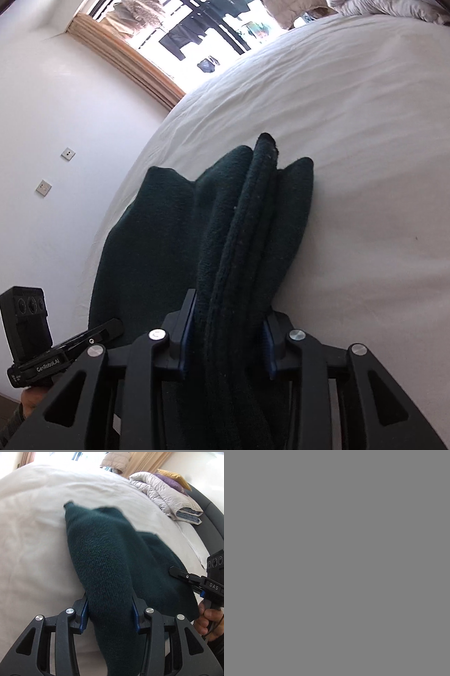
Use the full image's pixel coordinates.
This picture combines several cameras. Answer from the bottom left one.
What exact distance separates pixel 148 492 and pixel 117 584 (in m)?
1.338

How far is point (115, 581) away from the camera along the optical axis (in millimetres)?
104

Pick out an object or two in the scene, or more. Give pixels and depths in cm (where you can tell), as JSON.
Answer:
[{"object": "dark padded headboard", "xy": [223, 527]}, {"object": "dark green knitted garment", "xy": [109, 559]}, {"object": "folded grey-white quilt", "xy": [164, 497], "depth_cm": 88.9}, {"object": "white bed", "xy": [18, 537]}]

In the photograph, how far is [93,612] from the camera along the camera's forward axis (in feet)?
0.314

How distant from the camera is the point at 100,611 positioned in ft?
0.309

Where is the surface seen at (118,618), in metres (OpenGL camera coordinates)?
(0.006, -0.052, -0.092)

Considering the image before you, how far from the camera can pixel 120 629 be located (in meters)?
0.091

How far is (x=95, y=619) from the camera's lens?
9.6cm

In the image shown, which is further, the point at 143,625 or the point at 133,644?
the point at 133,644

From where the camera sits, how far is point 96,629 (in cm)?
9.6

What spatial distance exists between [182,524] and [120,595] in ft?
4.076

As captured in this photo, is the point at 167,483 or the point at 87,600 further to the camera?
the point at 167,483

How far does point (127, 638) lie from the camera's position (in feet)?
0.297

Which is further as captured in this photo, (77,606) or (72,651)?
(77,606)

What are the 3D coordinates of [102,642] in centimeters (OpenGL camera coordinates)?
(-1.0, -8.2, -9.0)

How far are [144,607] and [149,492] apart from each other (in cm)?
134.7

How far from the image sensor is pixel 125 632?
0.091m

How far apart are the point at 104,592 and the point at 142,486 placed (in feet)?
4.677
